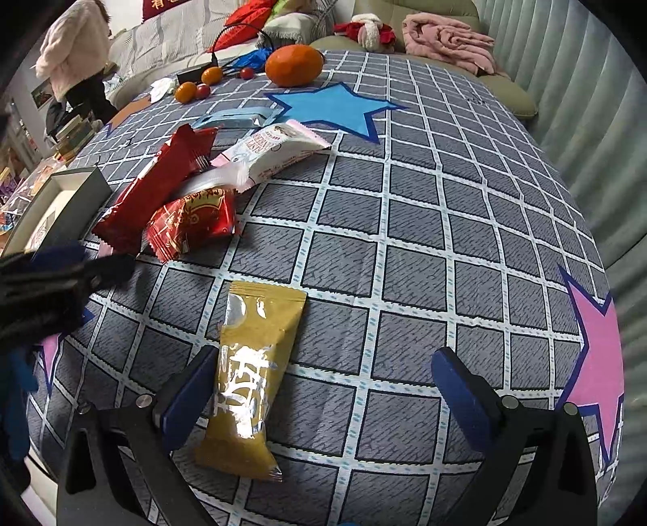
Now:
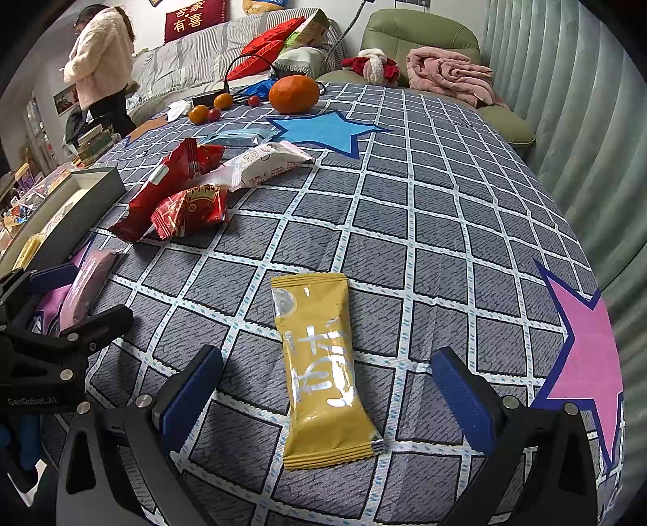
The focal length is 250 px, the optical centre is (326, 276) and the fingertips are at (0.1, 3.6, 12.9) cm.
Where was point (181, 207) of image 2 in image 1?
[181, 221]
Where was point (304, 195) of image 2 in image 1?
[326, 194]
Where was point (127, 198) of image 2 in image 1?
[114, 200]
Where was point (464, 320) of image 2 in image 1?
[501, 338]
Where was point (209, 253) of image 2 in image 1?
[223, 274]
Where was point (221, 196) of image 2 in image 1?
[228, 201]
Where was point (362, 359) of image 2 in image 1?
[411, 392]
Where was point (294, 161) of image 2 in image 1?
[309, 149]
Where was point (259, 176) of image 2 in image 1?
[270, 169]
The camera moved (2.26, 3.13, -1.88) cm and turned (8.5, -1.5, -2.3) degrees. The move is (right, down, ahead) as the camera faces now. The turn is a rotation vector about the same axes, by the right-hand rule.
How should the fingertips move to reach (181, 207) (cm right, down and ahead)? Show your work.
Match in image 1: (181, 221)
Lens distortion: too large to triangulate
Depth by eye ≈ 13.8 cm
Right of the camera ≈ -9.4 cm
Down from the camera ≈ -4.5 cm
Offset = (right, down, depth) - fingertips = (-9.4, -4.5, 13.8) - (0.1, 3.6, 12.9) = (-9.5, -8.1, 0.9) cm
Between the fingers? no
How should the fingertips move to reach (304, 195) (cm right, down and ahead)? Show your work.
Match in image 1: (326, 194)
Lens distortion: small
Without the rotation = (326, 194) rotated by (-8.5, 1.5, 2.3) degrees = (335, 234)
Disparity in y = 234 - 195 = 39 px
Pixels from centre = 234 - 276 = -42 px
Depth = (focal length · move down - pixels from centre · move ahead) / disparity = (250 · 3.13 - (-42) · (-1.88)) / 39 = (782.5 - 78.96) / 39 = 703.54 / 39 = 18.0 cm
Right of the camera ≈ -1.6 cm
Down from the camera ≈ -6.1 cm
Offset = (right, down, depth) - fingertips = (-1.6, -6.1, 18.0) - (0.1, 3.6, 12.9) = (-1.7, -9.7, 5.1) cm
Between the fingers? no
